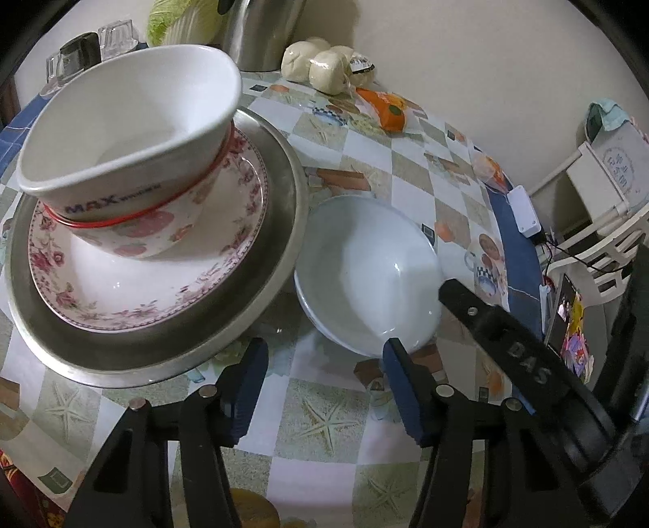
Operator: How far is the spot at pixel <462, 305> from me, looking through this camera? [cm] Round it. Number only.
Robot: 12
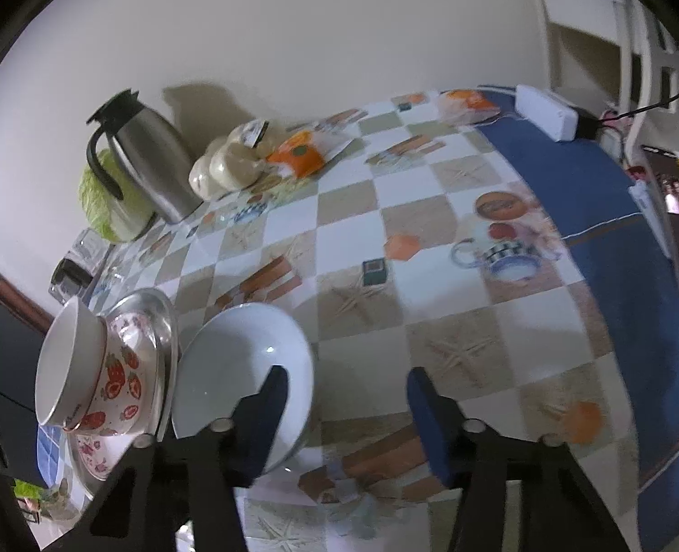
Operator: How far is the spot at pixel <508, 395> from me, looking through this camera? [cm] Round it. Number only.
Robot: 14
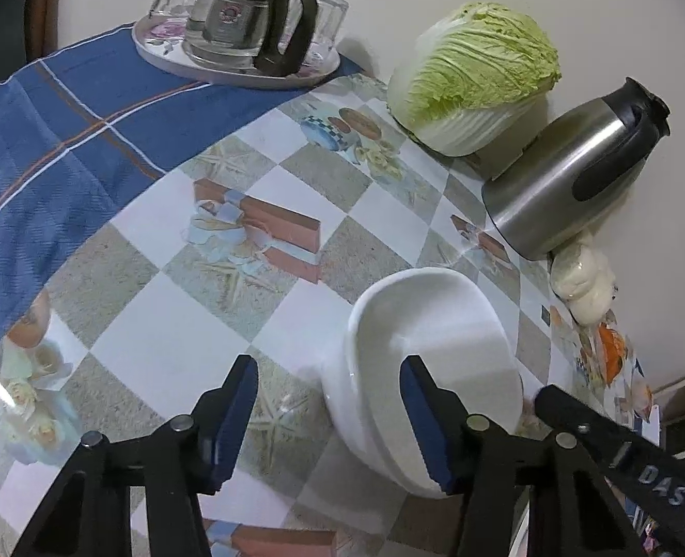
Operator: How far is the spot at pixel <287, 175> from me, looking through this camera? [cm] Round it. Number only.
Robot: 23
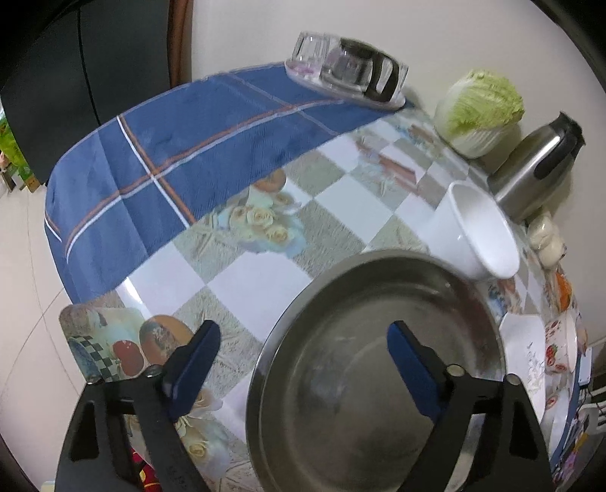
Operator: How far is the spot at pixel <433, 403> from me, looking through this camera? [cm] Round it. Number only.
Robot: 6
